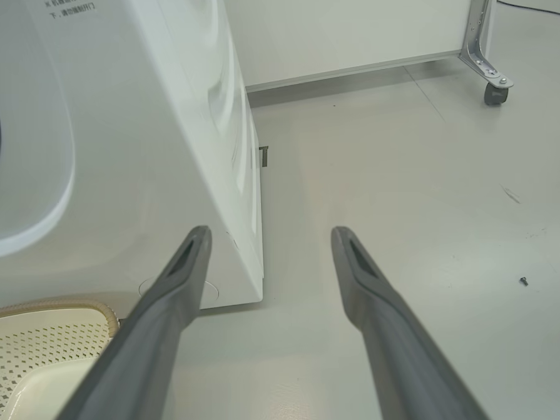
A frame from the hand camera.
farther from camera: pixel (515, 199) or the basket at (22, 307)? pixel (515, 199)
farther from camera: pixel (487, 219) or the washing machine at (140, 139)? pixel (487, 219)
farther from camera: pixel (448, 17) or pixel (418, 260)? pixel (448, 17)
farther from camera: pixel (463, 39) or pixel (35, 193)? pixel (463, 39)
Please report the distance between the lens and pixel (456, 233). approximately 50.7 centimetres
